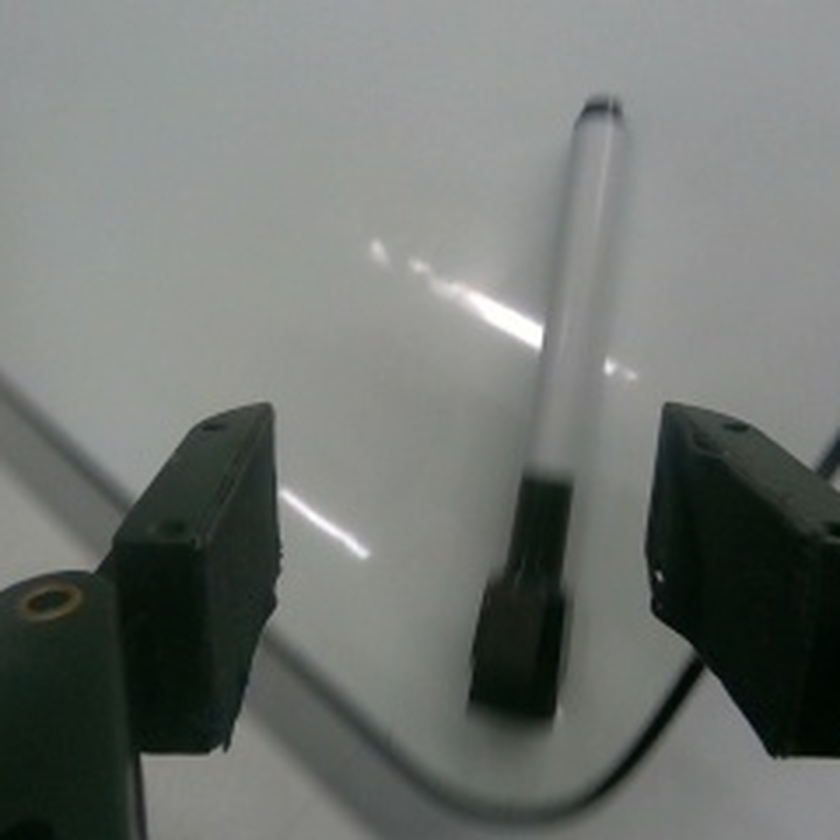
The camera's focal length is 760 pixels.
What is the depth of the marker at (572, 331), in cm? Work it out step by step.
Physical span ≈ 12.5 cm
Edge pixels: (509, 714), (611, 99)
Span in the image = √((611 - 509)² + (714 - 99)²) = 623 px
Distance from the camera = focal length · physical span / span in the image = 760 · 12.5 / 623 = 15.2 cm
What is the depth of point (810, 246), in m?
0.139
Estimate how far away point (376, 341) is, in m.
0.171
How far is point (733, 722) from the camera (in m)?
0.192
